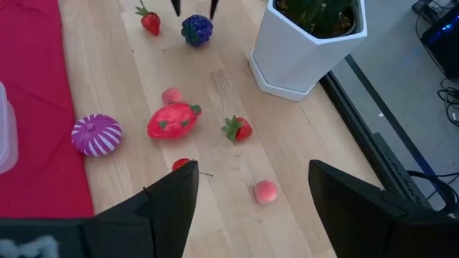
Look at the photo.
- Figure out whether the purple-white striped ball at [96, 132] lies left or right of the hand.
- left
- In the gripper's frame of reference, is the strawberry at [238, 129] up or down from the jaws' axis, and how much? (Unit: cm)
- 5.8cm down
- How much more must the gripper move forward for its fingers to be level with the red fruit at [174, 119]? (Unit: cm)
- ~18.8cm
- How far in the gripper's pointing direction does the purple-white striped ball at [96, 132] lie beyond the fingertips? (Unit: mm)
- ~161mm
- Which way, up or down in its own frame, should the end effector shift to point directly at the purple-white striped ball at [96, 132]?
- down
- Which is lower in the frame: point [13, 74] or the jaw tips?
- the jaw tips
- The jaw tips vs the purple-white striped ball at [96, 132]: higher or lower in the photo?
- lower
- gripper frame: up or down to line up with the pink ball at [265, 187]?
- down
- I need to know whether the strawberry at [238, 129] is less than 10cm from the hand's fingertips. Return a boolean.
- false
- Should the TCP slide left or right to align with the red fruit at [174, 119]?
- left
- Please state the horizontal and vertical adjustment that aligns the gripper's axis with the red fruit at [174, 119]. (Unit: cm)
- 8.3cm left, 3.6cm down
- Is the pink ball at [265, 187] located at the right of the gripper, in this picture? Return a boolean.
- true
